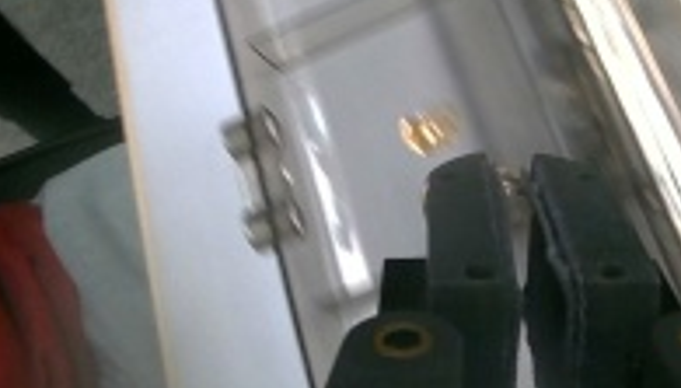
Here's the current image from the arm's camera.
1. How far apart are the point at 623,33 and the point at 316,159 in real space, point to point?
11.7 cm
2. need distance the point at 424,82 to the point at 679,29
8.9 cm
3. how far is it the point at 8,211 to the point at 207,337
26.2 cm
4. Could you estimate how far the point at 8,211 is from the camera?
48.7 cm
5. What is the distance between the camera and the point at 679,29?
23.8 cm
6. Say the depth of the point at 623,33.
24.5 cm
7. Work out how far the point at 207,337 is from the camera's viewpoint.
27.7 cm
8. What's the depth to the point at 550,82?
25.2 cm
